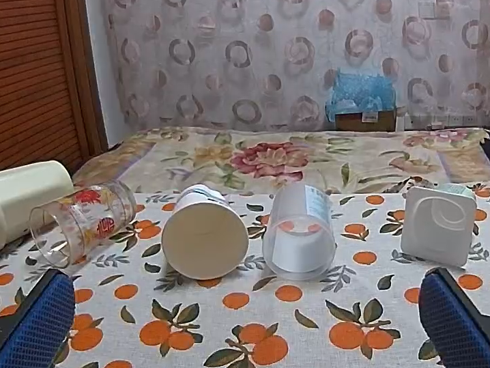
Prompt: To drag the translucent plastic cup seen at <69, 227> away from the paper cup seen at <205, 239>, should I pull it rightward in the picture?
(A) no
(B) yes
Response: (A)

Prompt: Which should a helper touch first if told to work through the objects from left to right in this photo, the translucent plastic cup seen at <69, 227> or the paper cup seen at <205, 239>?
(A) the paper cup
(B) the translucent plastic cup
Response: (B)

